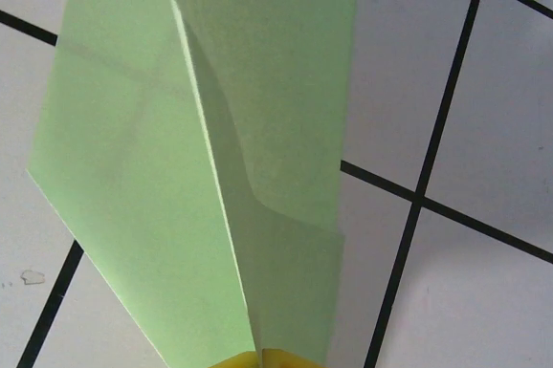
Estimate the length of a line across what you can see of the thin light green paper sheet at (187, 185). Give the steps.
Physical size ~ 9.6 cm
Edge pixels: (34, 178), (337, 193)
Size in the image = sqrt((337 - 34)**2 + (193 - 178)**2) = 303 px
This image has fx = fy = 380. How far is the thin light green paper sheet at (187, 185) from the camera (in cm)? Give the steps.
Depth = focal length * physical size / size in the image = 380 * 9.6 / 303 = 12.0 cm
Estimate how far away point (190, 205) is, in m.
0.119
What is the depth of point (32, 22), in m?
0.117
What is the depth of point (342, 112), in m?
0.133
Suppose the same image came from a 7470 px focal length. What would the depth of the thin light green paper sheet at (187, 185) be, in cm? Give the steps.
Depth = focal length * physical size / size in the image = 7470 * 9.6 / 303 = 236.7 cm
